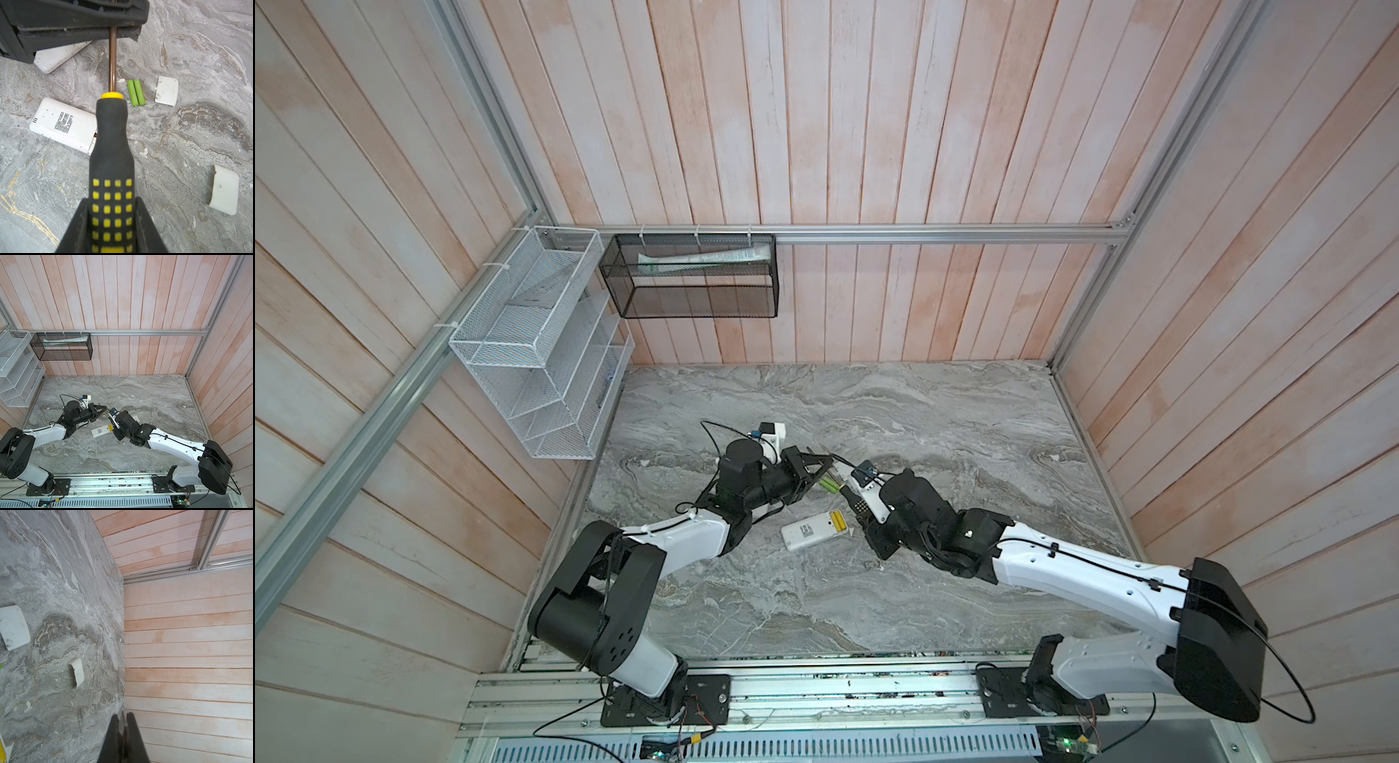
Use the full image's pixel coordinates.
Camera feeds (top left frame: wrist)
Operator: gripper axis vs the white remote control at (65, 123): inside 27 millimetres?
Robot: No
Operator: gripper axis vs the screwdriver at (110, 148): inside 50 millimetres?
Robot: Yes
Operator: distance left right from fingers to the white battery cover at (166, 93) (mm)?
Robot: 96 to the right
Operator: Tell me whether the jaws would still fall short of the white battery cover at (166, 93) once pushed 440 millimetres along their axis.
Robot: No
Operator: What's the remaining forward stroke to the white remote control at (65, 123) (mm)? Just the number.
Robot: 140
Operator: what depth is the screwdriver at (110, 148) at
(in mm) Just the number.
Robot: 79
